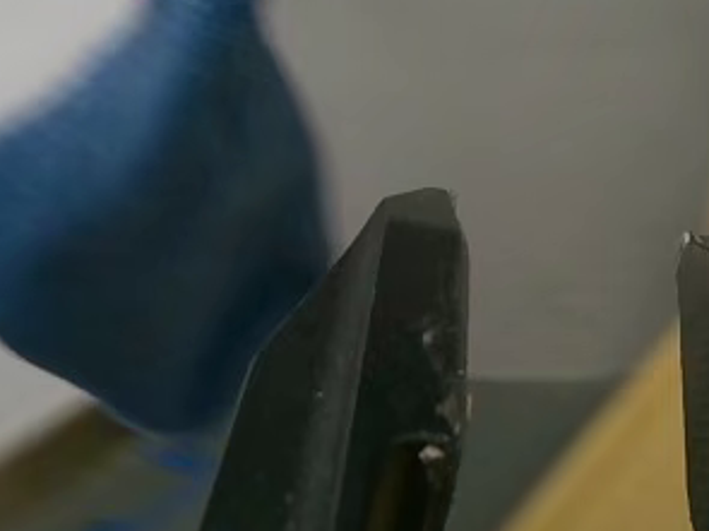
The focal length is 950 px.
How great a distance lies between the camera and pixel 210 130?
139 mm

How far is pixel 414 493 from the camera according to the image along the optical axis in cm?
6.5

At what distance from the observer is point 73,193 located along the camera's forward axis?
13.9cm

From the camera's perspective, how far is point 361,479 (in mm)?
62

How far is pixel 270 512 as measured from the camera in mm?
61

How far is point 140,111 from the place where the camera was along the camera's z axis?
0.436ft

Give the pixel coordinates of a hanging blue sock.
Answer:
(140,248)
